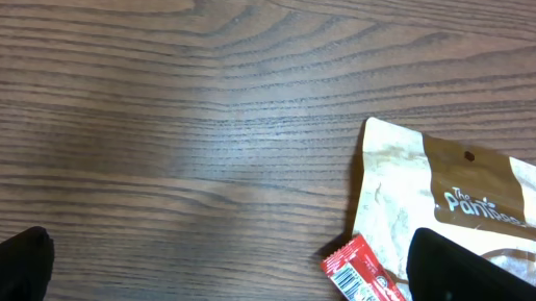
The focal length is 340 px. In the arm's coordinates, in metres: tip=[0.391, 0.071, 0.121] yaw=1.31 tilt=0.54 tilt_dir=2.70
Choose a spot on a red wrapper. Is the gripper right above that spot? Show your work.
Red wrapper: pixel (353, 268)
Where the gripper would land: (204, 193)
Gap right in the picture: about 0.093 m
Gap up in the picture: about -0.046 m
Picture right, in the arm's axes = (cos(yaw), sin(yaw)) = (cos(1.31), sin(1.31)) = (0.258, 0.966)
Picture up, in the arm's axes = (-sin(yaw), cos(yaw)) = (-0.966, 0.258)
Move = gap right * picture right + gap up * picture up = 0.093 * (0.258, 0.966) + (-0.046) * (-0.966, 0.258) = (0.068, 0.078) m
Target = tip + move = (0.391, 0.071) + (0.068, 0.078) = (0.459, 0.149) m
Distance to move = sqrt(0.068^2 + 0.078^2) = 0.103 m
Lined up (within 0.02 m)? 0.103 >= 0.02, so no
